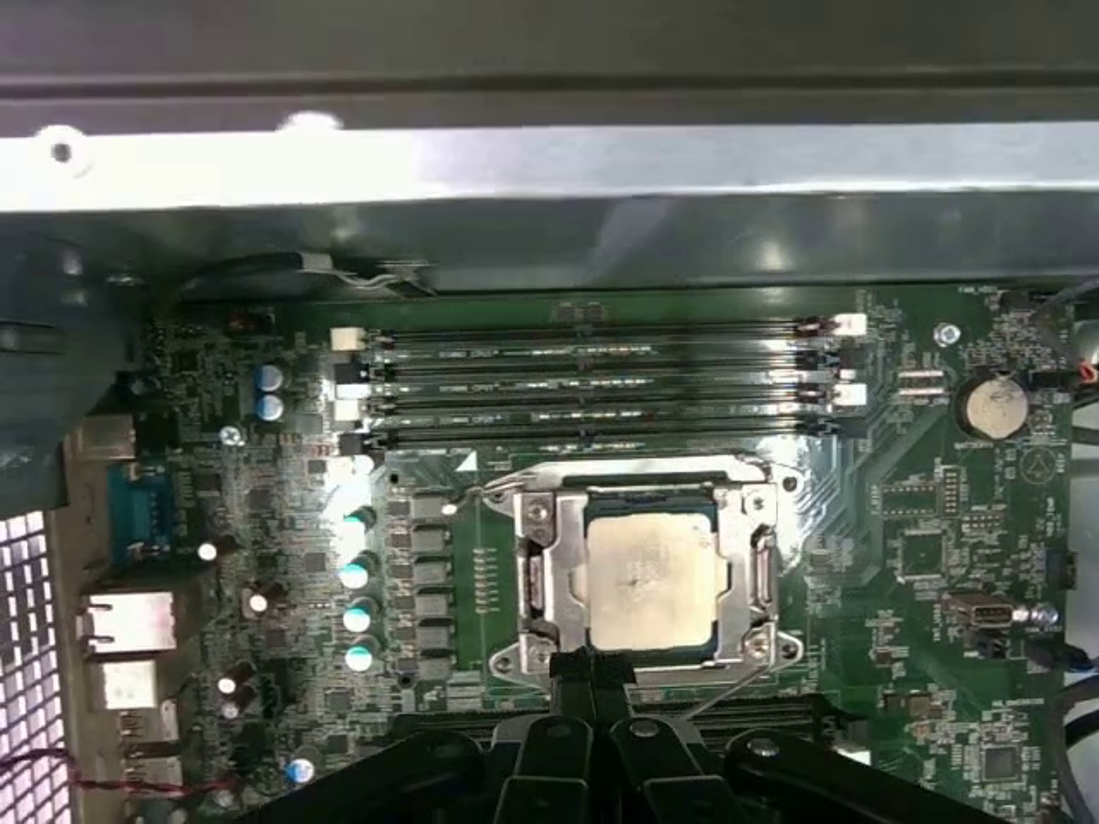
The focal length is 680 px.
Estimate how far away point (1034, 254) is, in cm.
17.8
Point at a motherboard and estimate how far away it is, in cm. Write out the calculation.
Pixel: (787, 496)
Opposite edges: (114, 552), (1068, 552)
Size in the image = 1068 - 114 = 954 px
Physical size: about 30.6 cm
Depth = focal length * physical size / size in the image = 680 * 30.6 / 954 = 21.8 cm
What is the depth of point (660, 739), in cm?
11.0
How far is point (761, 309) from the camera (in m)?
0.216
